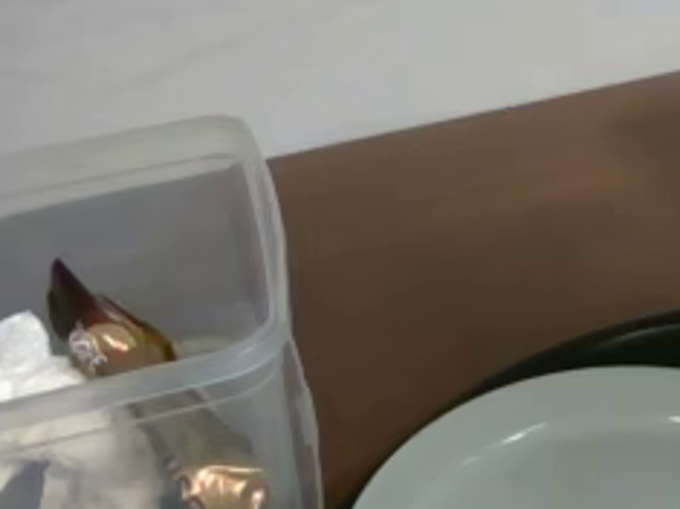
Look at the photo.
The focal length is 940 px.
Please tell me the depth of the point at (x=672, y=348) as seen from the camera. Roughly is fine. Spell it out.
Thirty-seven centimetres
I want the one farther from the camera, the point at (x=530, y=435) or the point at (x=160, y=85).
The point at (x=160, y=85)
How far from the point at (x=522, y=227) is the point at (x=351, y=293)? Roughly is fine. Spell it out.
Ten centimetres
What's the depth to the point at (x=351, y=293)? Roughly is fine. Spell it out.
Forty-seven centimetres
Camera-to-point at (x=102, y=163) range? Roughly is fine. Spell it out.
Forty-one centimetres
